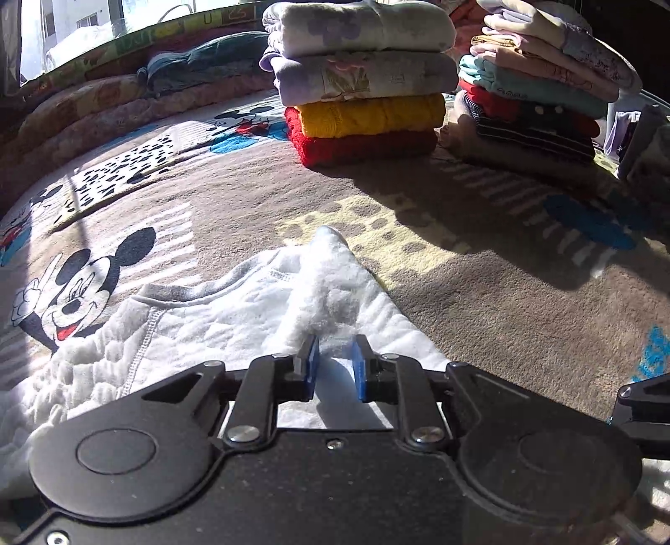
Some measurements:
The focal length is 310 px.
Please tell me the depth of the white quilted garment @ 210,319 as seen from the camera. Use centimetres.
Approximately 20.5 cm.
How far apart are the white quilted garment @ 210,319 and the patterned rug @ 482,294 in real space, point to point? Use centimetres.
Approximately 20.4 cm.
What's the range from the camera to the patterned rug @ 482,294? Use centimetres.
Approximately 22.6 cm.
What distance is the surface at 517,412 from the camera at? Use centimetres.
Approximately 5.9 cm.
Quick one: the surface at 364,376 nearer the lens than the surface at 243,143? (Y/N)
Y.
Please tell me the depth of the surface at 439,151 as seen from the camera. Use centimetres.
Approximately 43.2 cm.
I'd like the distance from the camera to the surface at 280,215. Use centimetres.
Approximately 32.2 cm.
